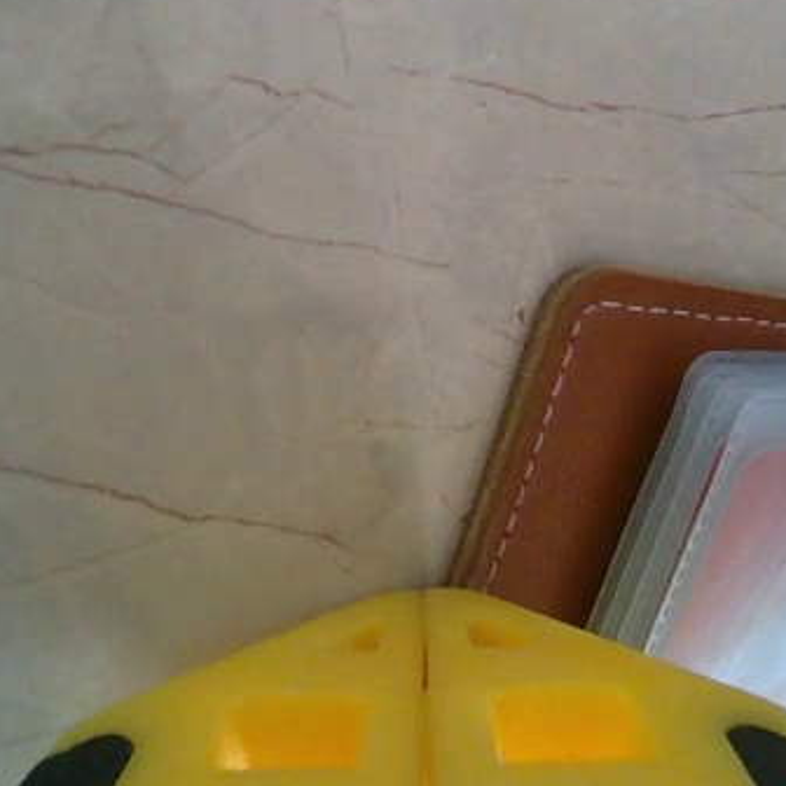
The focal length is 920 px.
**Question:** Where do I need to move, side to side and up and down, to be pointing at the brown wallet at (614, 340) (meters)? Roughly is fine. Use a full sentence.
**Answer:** In the wrist camera view, aligning the jaws with the brown wallet at (614, 340) takes a move of 0.02 m right and 0.03 m up.

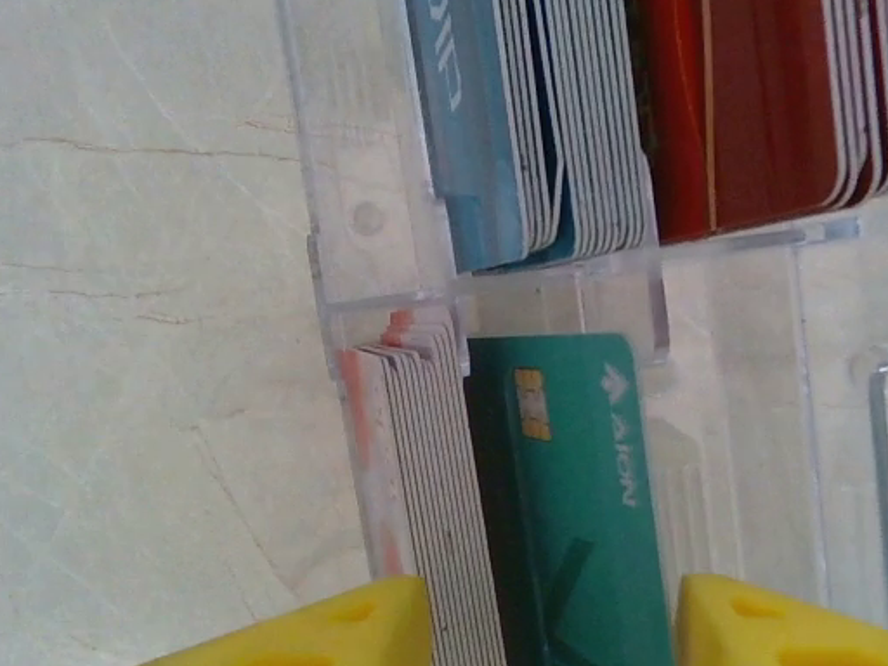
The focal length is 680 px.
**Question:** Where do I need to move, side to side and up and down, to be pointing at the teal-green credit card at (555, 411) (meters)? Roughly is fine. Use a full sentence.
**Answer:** In the wrist camera view, aligning the jaws with the teal-green credit card at (555, 411) takes a move of 0.00 m right and 0.02 m up.

